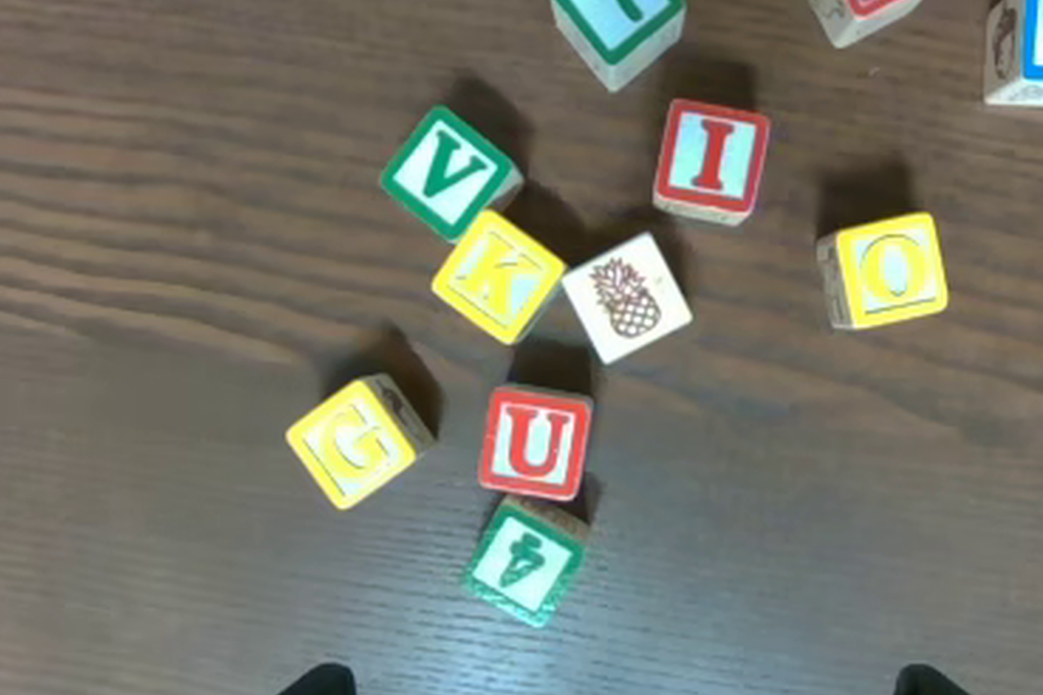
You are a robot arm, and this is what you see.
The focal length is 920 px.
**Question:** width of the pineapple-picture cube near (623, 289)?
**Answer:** Measured across, the pineapple-picture cube near (623, 289) comes to 3.0 cm.

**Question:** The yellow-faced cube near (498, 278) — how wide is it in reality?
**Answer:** In reality, the yellow-faced cube near (498, 278) is 3.2 cm wide.

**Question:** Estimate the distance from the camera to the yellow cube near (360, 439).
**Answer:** The yellow cube near (360, 439) lies at roughly 27.9 cm from the camera.

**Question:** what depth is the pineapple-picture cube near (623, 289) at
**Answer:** From the lens, the pineapple-picture cube near (623, 289) is about 27.4 cm away.

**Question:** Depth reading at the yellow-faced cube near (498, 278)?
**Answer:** The yellow-faced cube near (498, 278) lies at roughly 27.5 cm from the camera.

